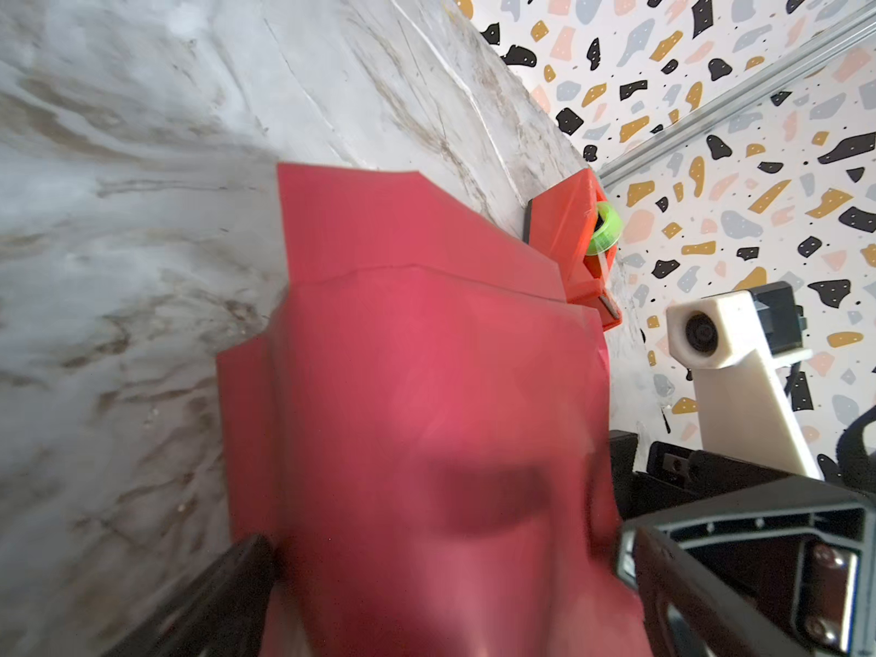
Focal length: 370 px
Prompt: Is the red-orange tape dispenser @ x=574, y=238 sitting left or right of the fingertips?
Response: right

Prompt: If the end effector travels 400 mm straight along where it's pointed, does it stop short of the red-orange tape dispenser @ x=574, y=238?
Response: no

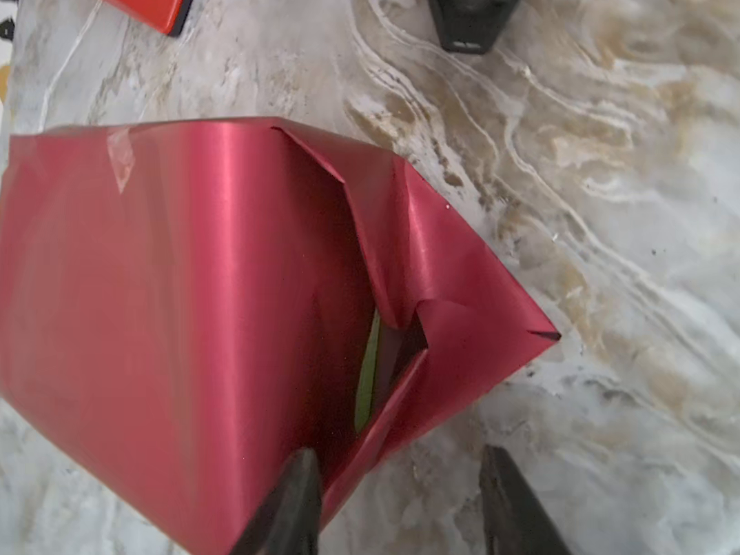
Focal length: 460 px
Prompt: Is the gift box @ x=370, y=378 sitting left or right of the fingertips?
Response: left

Prompt: If the end effector travels 33 mm straight along where it's pointed, does it stop short of the gift box @ x=370, y=378?
Response: yes

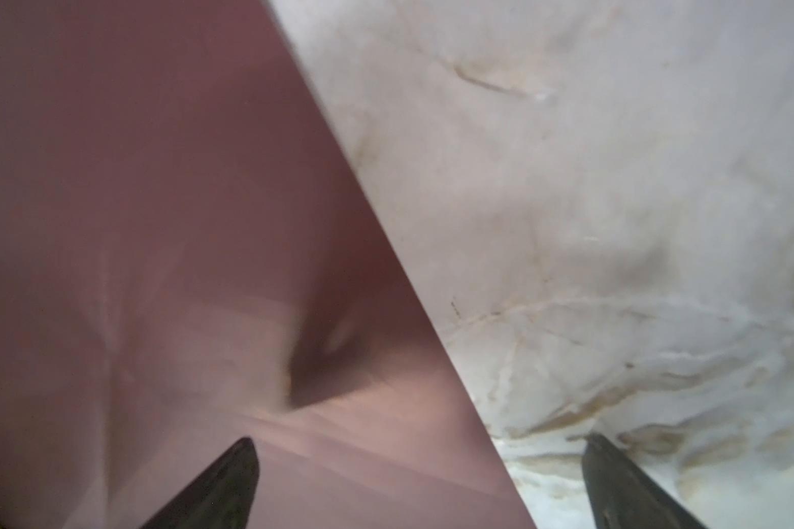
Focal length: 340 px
Prompt: Is the paper @ x=125, y=222 sitting left or right of the fingertips?
Response: left

Prompt: If the end effector travels 10 mm straight along where it's pointed, does it stop short of the paper @ x=125, y=222?
Response: yes

